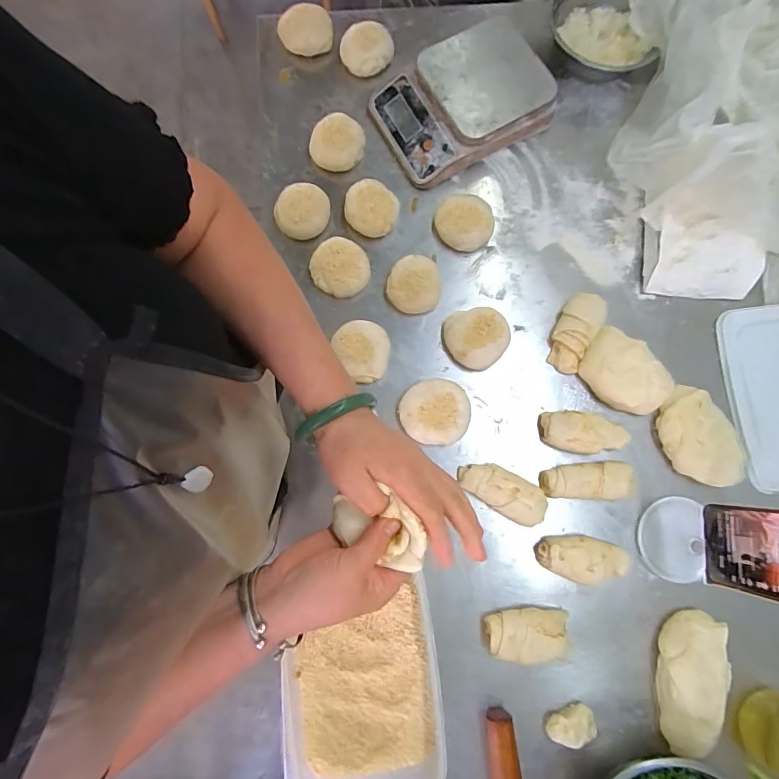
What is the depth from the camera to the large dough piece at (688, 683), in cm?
48.7
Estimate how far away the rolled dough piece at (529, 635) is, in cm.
49.6
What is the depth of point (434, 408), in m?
0.530
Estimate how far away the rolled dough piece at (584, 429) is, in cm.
53.3
